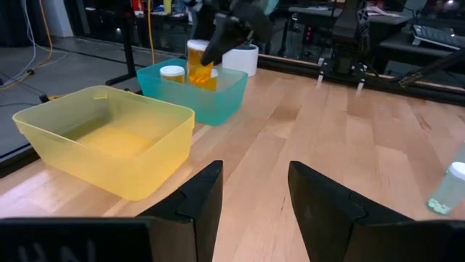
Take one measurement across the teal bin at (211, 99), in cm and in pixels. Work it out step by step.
Physical span ≈ 19.7 cm
Edge pixels: (137, 78), (242, 102)
Apparent span = sqrt((242 - 137)^2 + (102 - 78)^2) = 108 px
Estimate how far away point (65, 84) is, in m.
2.45
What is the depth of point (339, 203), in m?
0.07
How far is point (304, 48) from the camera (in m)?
2.52
